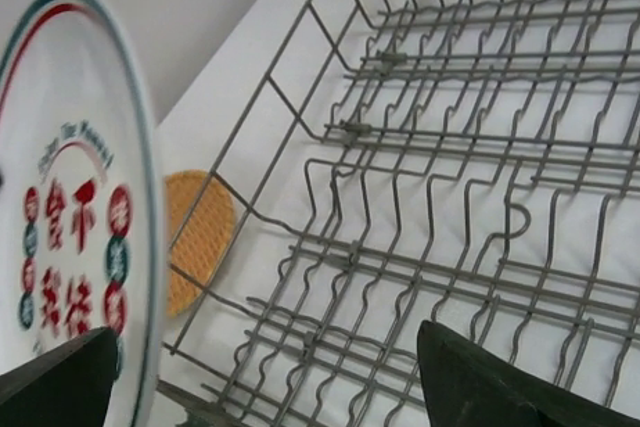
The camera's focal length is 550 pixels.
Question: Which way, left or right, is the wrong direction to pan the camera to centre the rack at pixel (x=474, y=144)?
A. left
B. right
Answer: A

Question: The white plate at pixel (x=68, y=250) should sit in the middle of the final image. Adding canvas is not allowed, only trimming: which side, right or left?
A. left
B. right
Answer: B

